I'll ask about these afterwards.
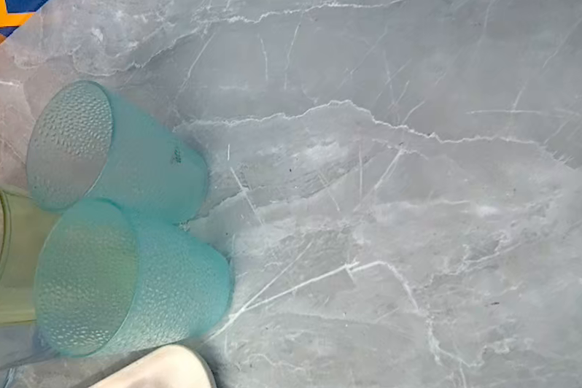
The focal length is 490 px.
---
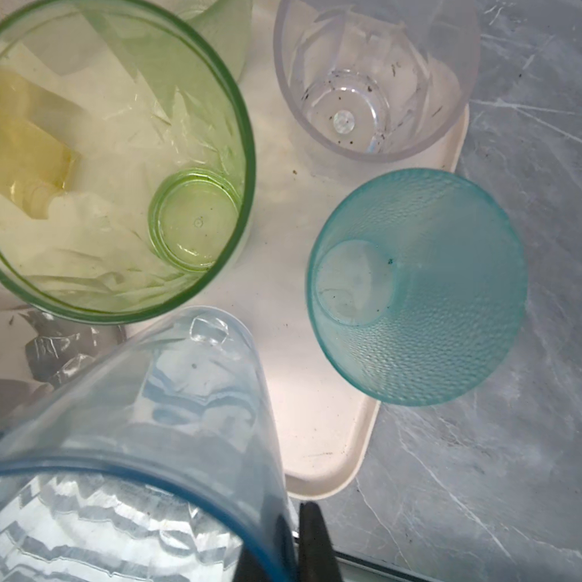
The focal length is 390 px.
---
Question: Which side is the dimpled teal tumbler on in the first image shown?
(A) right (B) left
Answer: (B) left

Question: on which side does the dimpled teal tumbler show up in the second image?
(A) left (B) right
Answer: (B) right

